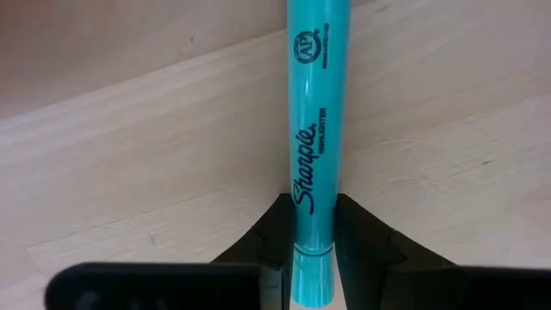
what's the real distance the wooden table located at (129, 164) to the teal marker located at (312, 147)
Use inches.
=> The teal marker located at (312, 147) lies at a distance from the wooden table located at (129, 164) of about 2.4 in.
What is the Euclidean distance between the point at (16, 116) and the point at (486, 108), in inches?
=> Taking depth into account, the point at (16, 116) and the point at (486, 108) are 6.2 in apart.
How far back from the lens is the teal marker located at (312, 147), in inches?
=> The image puts the teal marker located at (312, 147) at a depth of 3.3 in.
